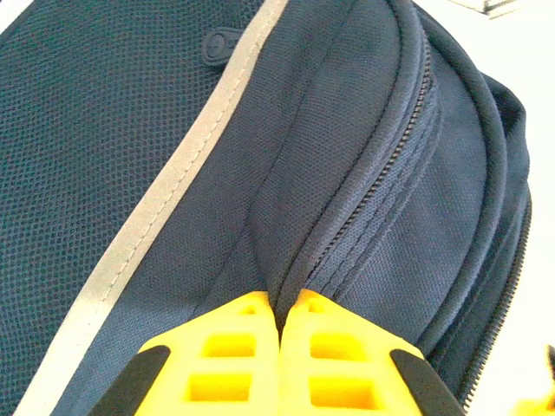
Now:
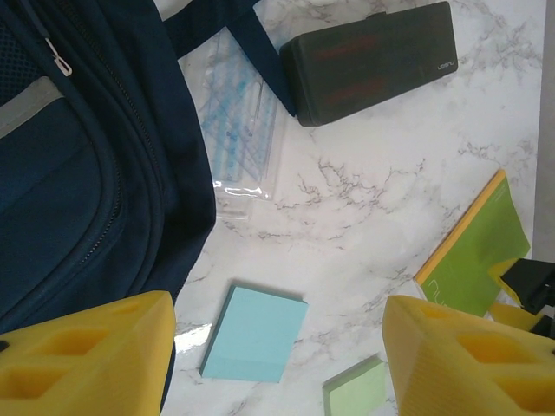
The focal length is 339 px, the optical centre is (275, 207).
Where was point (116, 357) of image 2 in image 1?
on the gripper
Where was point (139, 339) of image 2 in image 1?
on the gripper
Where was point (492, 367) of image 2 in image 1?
on the gripper
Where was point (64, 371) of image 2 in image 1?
on the gripper
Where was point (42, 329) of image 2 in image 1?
on the gripper
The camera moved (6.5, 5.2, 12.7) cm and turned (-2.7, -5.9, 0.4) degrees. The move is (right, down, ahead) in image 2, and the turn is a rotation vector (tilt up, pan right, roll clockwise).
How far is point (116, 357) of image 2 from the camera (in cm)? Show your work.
Match in image 1: it moves with the camera, so can't triangulate
Depth: about 6.3 cm
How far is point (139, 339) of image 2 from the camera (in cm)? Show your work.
Match in image 1: it moves with the camera, so can't triangulate
Depth: about 7.3 cm
